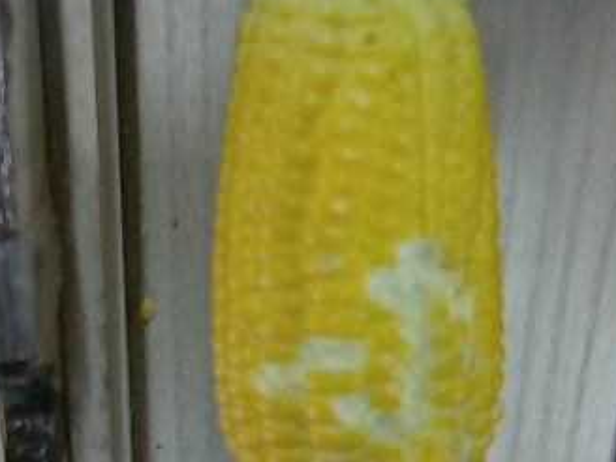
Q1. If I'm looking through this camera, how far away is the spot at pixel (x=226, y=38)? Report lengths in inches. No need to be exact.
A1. 8 in

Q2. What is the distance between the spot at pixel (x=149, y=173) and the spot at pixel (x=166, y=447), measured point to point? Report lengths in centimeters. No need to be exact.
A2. 7 cm

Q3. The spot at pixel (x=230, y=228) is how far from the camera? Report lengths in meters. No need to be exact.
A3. 0.12 m

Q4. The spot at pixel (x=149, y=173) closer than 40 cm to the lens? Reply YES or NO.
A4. YES

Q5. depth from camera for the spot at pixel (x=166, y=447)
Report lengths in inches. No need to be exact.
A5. 9 in

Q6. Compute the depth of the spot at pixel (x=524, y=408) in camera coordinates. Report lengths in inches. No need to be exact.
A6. 9 in

